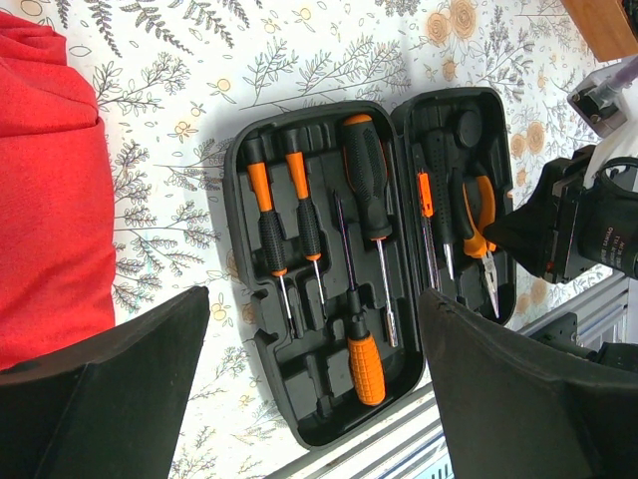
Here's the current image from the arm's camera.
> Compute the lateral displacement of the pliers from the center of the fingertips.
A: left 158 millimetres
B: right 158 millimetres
B
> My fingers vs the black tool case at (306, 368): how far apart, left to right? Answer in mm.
left 7 millimetres
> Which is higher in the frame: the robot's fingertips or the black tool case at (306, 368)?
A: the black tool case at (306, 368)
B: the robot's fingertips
B
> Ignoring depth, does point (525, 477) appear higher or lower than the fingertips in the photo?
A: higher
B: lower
B
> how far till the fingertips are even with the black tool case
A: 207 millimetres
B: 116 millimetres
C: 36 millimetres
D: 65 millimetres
C
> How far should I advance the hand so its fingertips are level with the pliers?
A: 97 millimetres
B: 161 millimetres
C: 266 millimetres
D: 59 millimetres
B
